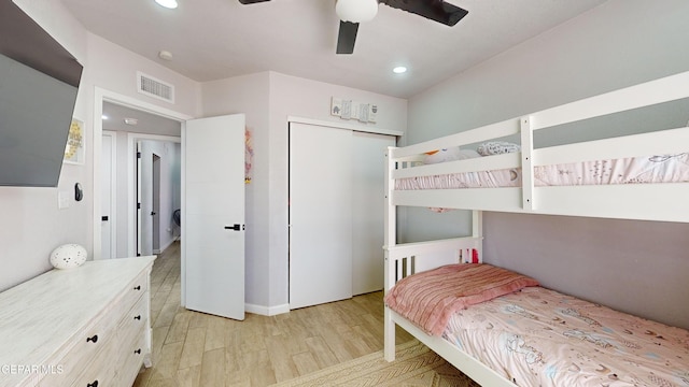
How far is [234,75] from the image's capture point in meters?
2.70

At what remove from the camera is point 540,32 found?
6.52ft

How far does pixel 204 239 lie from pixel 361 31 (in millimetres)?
2370

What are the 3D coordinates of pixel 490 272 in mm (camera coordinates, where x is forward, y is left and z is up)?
(2064, -1140, -619)

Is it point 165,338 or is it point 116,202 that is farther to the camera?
point 116,202

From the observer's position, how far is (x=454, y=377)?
1740 mm

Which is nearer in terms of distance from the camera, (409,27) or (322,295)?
(409,27)

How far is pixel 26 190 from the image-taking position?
4.54ft

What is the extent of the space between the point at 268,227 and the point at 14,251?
162cm

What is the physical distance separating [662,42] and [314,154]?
2568 millimetres

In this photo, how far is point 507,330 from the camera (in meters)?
1.28

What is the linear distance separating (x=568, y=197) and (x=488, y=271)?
1.22 metres

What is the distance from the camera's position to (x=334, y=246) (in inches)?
119

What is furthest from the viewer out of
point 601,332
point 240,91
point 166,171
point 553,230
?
point 166,171

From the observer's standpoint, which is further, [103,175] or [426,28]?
[103,175]

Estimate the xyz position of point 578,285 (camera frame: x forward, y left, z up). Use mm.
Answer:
(1784, -1582, -622)

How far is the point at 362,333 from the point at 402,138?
7.60ft

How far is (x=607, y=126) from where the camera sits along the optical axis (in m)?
1.63

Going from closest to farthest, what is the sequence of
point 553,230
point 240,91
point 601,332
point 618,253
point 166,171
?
point 601,332 < point 618,253 < point 553,230 < point 240,91 < point 166,171

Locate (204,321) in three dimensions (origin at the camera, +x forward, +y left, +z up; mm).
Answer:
(2492, 1326, -1214)

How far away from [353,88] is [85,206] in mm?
2628

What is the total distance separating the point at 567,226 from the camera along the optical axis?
1.83 m

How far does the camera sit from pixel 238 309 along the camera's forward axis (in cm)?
253
